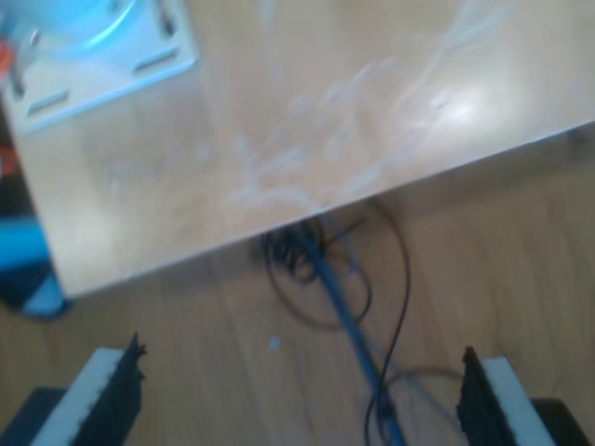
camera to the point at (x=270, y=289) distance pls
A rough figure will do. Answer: 1141 mm
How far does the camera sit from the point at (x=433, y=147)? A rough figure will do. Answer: 343 mm
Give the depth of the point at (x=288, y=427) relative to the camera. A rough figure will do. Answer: 1155 mm
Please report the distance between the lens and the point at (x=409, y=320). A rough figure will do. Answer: 1108 mm
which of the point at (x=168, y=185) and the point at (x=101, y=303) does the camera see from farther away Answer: The point at (x=101, y=303)
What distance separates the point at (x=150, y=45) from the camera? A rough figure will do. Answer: 351 mm
